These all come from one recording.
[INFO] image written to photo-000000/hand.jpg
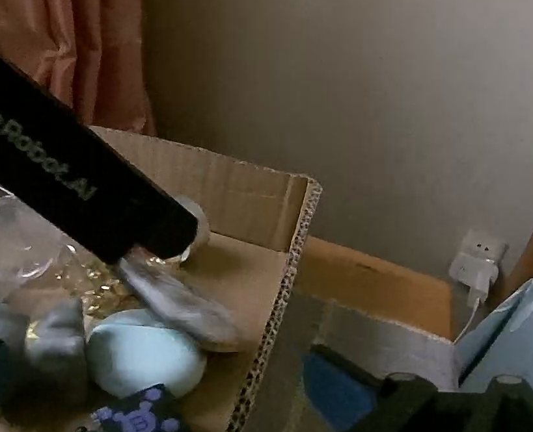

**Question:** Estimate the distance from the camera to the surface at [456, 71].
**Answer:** 72.4cm

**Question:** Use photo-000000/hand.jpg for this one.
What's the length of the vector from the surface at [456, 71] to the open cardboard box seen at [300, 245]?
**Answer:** 61.0cm

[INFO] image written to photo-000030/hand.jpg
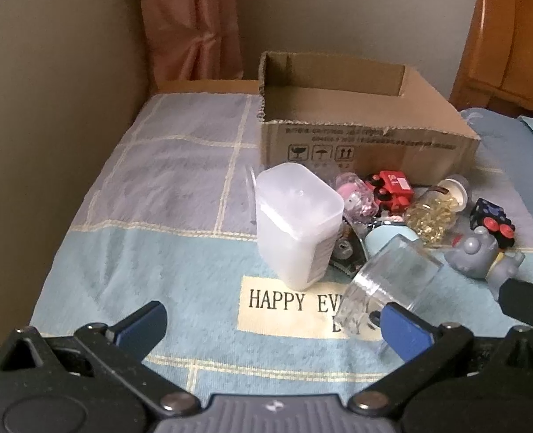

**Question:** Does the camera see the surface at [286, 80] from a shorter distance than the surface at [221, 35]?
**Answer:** Yes

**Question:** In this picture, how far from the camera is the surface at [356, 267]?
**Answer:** 27.1cm

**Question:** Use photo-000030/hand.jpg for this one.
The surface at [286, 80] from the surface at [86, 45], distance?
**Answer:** 41.7cm

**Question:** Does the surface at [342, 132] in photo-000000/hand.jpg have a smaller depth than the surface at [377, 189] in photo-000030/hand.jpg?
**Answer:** No

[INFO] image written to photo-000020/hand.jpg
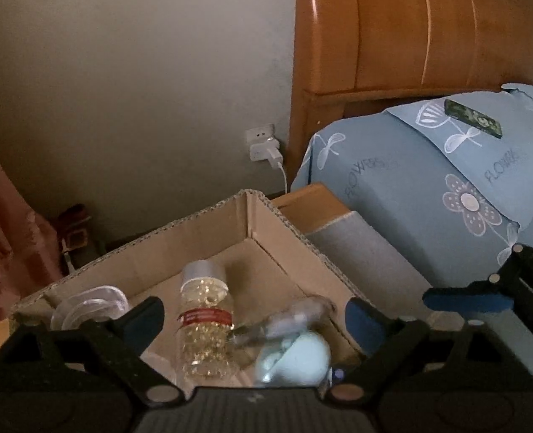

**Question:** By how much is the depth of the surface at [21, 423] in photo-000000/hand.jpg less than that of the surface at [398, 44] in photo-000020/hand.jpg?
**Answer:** 44.1cm

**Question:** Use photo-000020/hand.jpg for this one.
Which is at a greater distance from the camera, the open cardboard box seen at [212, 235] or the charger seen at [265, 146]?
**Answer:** The charger

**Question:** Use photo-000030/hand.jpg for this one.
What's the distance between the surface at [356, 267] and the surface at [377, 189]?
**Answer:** 8.8cm

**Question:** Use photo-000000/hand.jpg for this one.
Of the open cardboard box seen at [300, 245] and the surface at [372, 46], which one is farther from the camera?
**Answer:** The surface at [372, 46]

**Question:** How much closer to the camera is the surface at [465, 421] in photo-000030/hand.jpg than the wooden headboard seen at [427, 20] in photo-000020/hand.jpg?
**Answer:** 58.4cm

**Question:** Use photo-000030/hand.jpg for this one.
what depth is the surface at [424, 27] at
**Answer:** 83.6cm

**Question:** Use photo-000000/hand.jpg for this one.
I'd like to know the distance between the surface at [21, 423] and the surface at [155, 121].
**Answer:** 85.3cm

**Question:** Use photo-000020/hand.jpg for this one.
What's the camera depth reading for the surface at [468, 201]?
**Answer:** 54.2cm

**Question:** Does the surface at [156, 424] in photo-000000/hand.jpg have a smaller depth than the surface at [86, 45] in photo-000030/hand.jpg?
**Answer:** Yes

